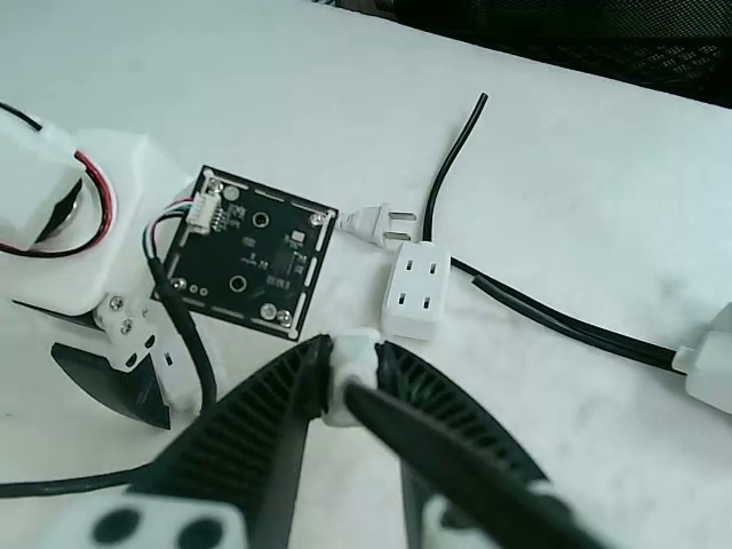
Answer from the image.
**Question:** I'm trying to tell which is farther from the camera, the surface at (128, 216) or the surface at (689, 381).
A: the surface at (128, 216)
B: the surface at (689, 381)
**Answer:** B

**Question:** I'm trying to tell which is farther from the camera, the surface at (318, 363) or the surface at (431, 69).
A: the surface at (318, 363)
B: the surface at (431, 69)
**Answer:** B

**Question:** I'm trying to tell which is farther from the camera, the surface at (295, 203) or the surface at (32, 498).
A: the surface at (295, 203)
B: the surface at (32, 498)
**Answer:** B

